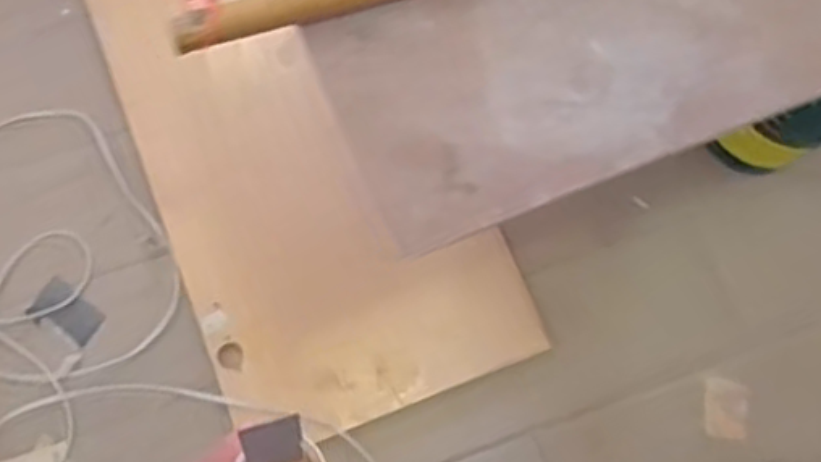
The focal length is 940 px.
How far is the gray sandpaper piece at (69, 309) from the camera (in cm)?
135.9
